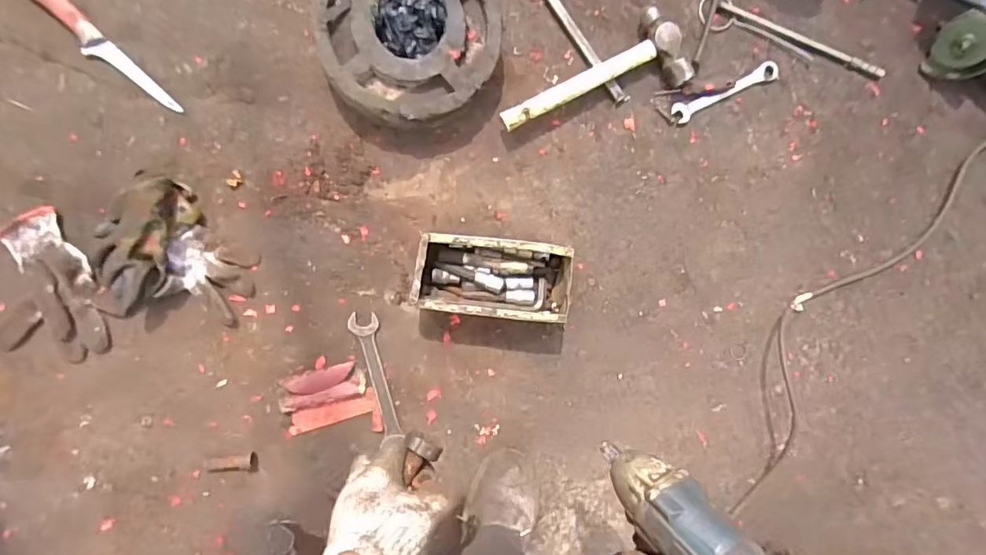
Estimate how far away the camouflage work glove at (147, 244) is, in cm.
65.7
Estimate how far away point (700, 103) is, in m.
0.779
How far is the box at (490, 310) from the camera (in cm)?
71.0
